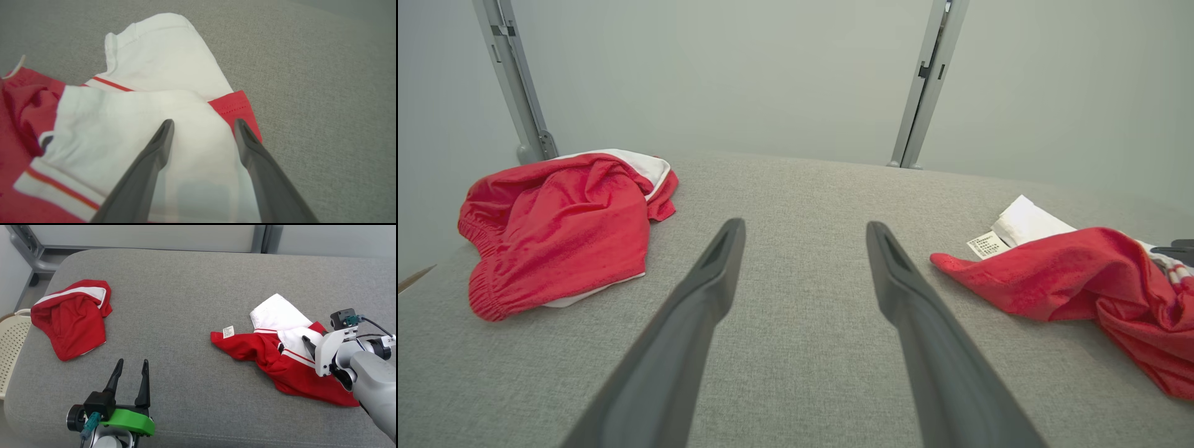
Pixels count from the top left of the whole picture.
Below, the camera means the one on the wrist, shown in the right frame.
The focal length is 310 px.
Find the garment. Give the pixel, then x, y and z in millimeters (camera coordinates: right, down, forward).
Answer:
[1070,274], at (201, 43, 214)

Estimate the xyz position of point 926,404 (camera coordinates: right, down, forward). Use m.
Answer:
(0.027, 0.038, 0.060)

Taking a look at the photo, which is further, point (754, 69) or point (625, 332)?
point (754, 69)

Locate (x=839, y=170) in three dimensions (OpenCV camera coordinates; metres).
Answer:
(0.069, -0.069, 0.461)

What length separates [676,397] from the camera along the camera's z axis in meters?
0.06

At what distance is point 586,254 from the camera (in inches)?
9.08

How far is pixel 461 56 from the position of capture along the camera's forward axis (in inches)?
20.77

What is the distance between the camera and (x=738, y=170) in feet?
1.40

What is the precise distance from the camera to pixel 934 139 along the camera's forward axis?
821 millimetres

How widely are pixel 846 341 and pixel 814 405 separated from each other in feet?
0.16

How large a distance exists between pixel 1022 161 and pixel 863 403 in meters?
0.93

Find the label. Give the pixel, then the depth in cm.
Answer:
(985, 245), 31.6 cm

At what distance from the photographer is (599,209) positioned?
10.56 inches

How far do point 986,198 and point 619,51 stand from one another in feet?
2.73

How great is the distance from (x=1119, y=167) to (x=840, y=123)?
33.24 inches

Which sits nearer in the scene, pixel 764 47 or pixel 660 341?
pixel 660 341

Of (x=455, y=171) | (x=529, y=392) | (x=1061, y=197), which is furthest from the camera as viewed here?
(x=455, y=171)

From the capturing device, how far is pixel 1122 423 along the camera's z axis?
0.18m

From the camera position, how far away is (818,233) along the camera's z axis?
1.018 feet
